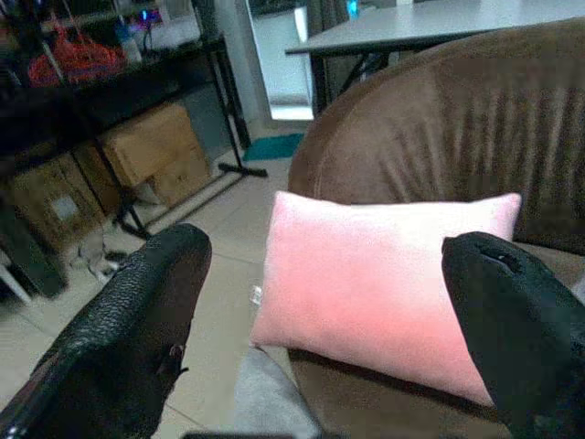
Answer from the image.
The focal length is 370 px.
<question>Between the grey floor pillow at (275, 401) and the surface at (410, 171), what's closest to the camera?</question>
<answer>grey floor pillow at (275, 401)</answer>
